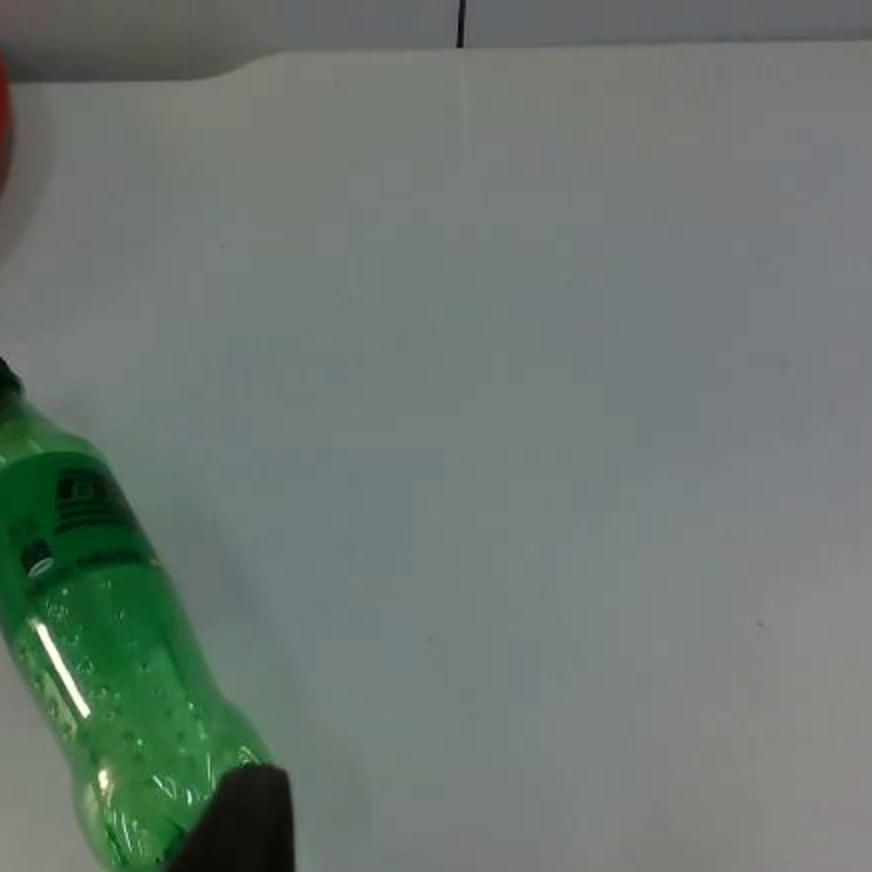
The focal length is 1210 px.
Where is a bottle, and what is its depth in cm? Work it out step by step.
Position in the image: (89, 611)
Opposite edges: (11, 646), (158, 564)
Apparent size = sqrt((158 - 11)^2 + (646 - 564)^2) = 168 px
Real size: about 5.5 cm
Distance from the camera = focal length * real size / apparent size = 1210 * 5.5 / 168 = 39.6 cm
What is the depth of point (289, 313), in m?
0.577
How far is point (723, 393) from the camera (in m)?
0.539
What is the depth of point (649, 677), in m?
0.448
